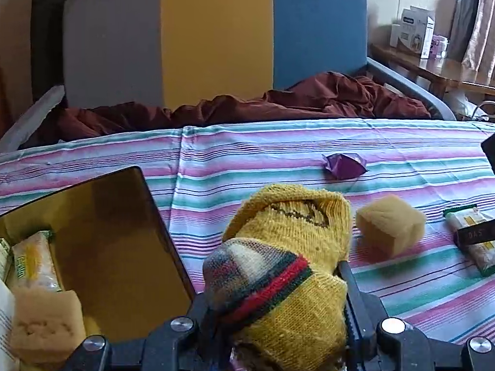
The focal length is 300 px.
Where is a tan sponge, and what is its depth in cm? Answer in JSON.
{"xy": [390, 225], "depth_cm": 28.7}
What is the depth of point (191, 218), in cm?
32.3
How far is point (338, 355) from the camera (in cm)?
7.6
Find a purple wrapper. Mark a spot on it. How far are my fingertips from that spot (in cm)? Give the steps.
Where the fingertips would meet: pixel (285, 266), depth ≈ 13.1 cm
Purple wrapper: pixel (345, 166), depth ≈ 39.2 cm
Forward = object depth - fingertip depth = 39.2 - 13.1 = 26.1 cm
Right of the fingertips ≈ 8.0 cm
Down from the fingertips ≈ -6.5 cm
Total distance = sqrt(forward^2 + right^2 + down^2) = sqrt(26.1^2 + 8.0^2 + (-6.5)^2) = 28.1 cm
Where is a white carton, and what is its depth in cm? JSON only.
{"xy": [418, 22], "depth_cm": 110.2}
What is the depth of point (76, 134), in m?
0.472
